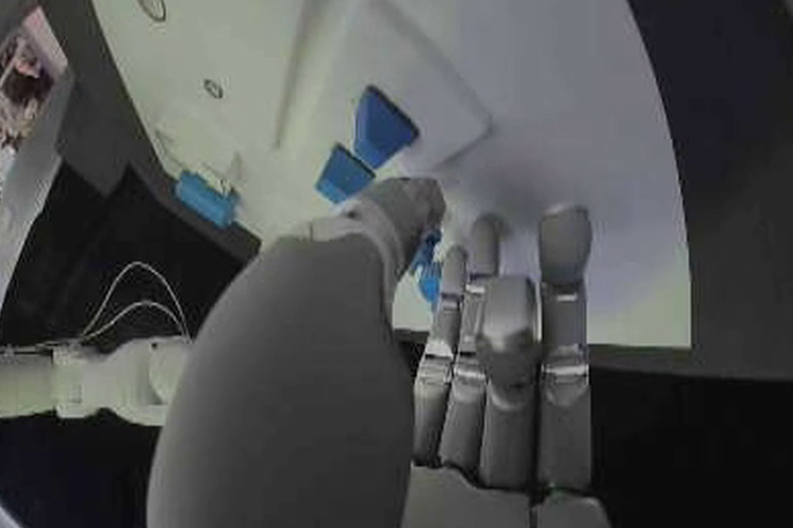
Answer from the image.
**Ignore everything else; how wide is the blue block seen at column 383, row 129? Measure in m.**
0.020 m

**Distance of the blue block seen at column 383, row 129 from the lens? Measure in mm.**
88 mm

